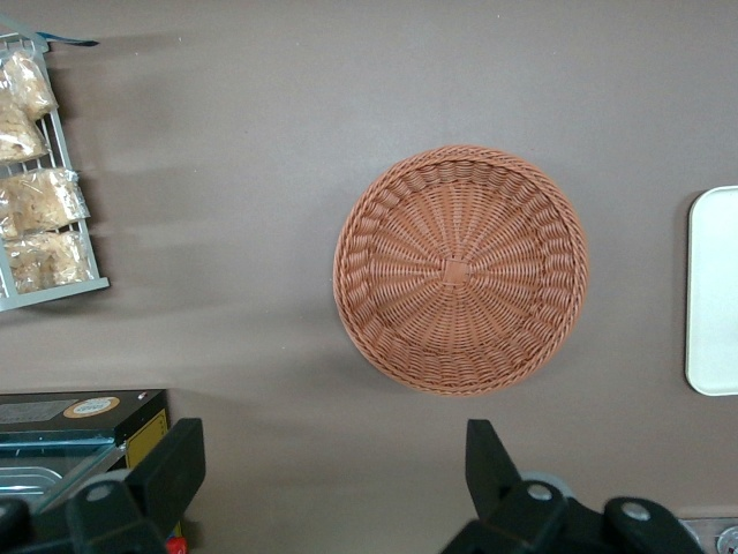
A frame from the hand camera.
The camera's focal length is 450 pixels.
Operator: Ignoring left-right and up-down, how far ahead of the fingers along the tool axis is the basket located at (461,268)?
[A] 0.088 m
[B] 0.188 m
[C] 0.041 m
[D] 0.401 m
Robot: [D] 0.401 m
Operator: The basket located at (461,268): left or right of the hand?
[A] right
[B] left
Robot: [A] right
